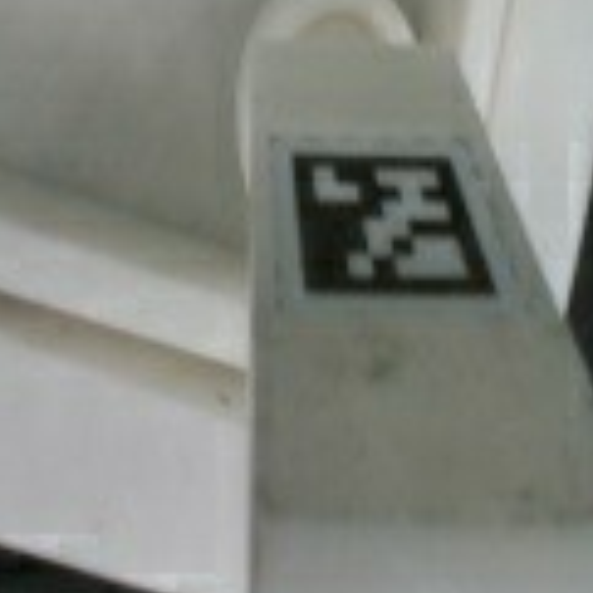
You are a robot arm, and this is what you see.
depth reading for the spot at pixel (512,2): 0.134m.
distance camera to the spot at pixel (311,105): 0.102m.
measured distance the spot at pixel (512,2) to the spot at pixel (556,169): 0.019m.
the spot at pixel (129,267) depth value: 0.130m.
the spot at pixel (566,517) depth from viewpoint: 0.060m.
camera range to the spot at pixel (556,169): 0.139m.
